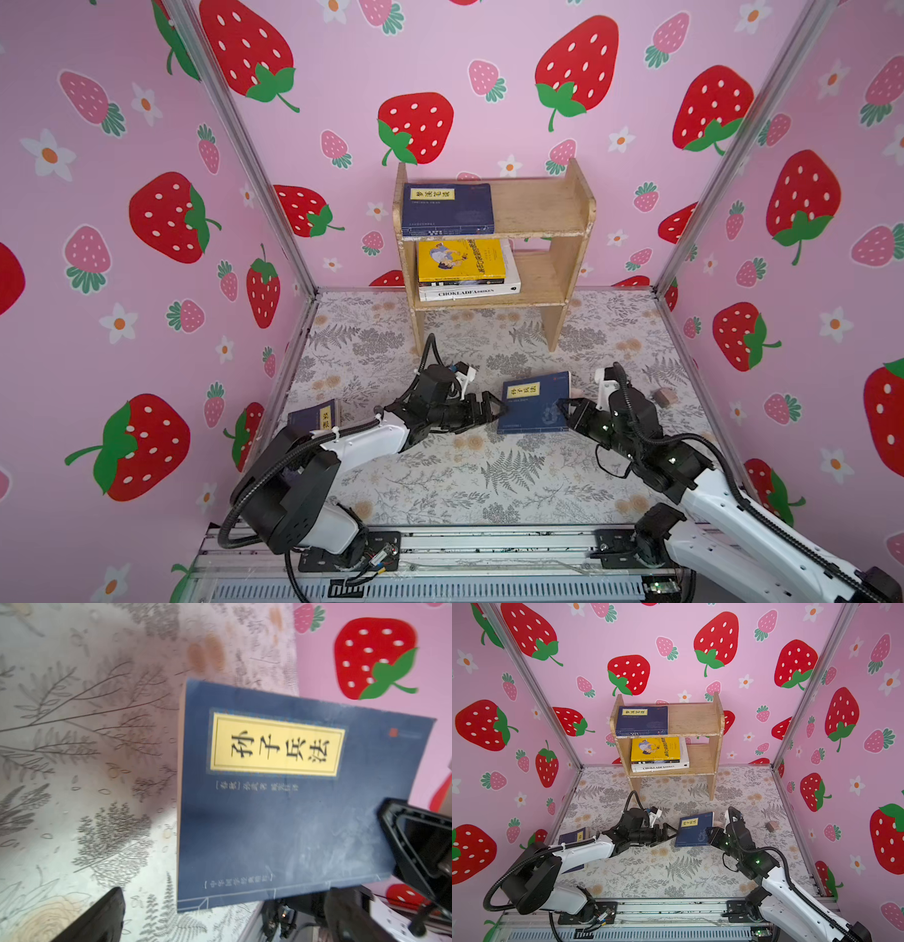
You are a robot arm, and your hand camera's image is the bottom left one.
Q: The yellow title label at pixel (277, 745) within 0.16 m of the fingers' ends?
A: yes
